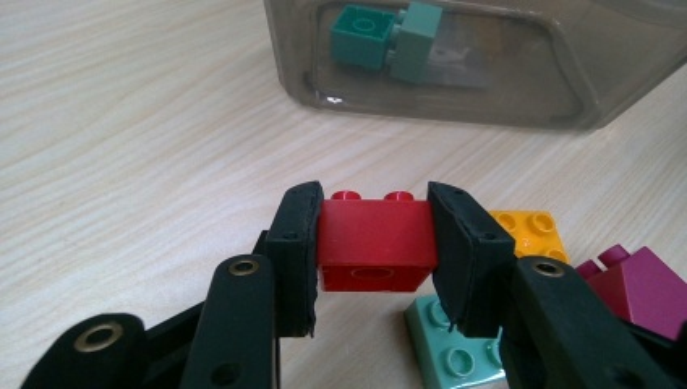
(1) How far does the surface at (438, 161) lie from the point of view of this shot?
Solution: It's roughly 189 mm from the lens.
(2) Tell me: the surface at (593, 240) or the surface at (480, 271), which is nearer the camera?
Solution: The surface at (480, 271), I think.
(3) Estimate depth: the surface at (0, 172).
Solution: The depth is 166 mm.
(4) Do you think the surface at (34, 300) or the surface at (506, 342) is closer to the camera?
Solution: Closer: the surface at (506, 342)
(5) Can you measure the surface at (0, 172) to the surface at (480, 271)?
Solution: Somewhere around 214 mm.
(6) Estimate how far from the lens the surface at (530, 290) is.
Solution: 62 mm.
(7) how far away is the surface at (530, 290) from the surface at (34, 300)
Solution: I'd say 173 mm.
